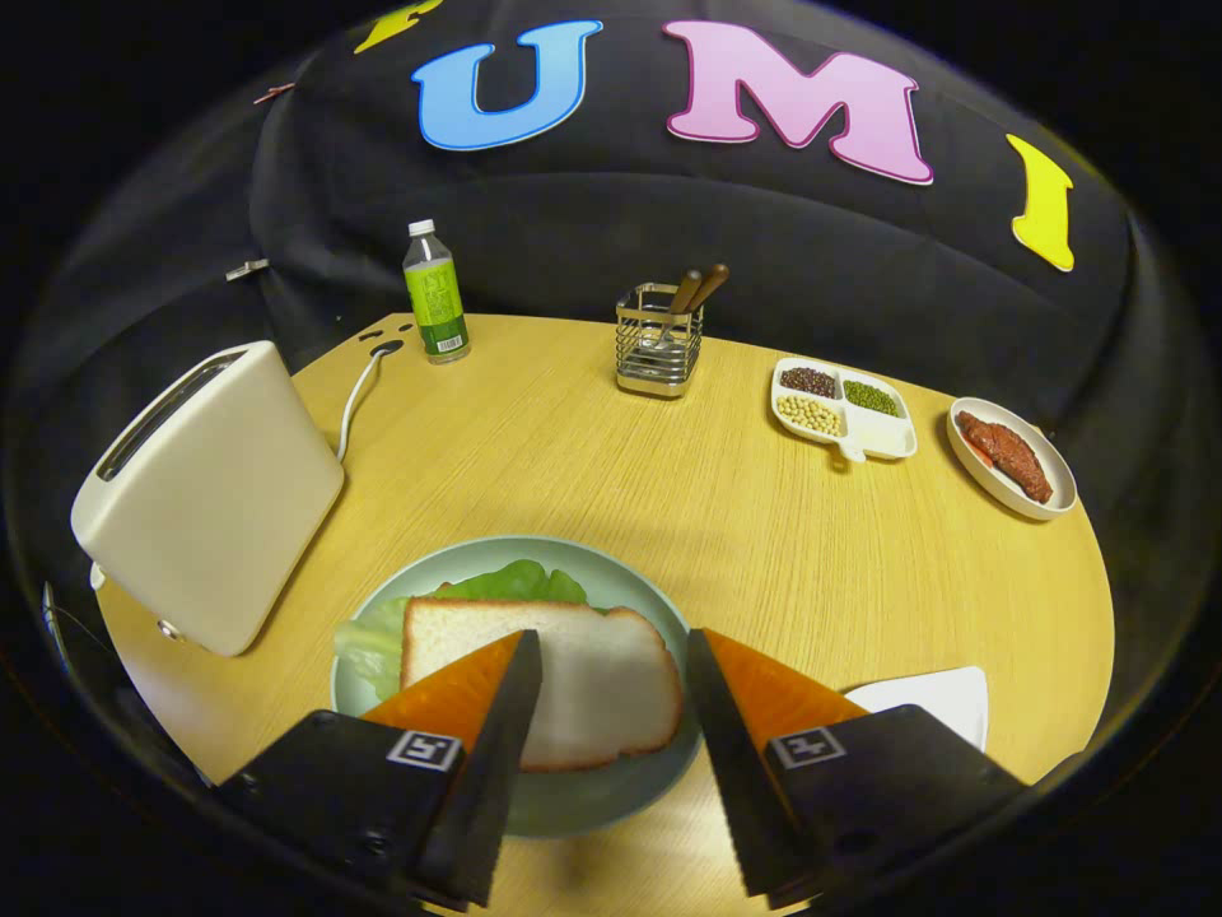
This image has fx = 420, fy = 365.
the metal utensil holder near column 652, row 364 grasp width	8.5cm
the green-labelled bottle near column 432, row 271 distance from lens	39.5cm
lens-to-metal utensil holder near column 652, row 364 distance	41.1cm
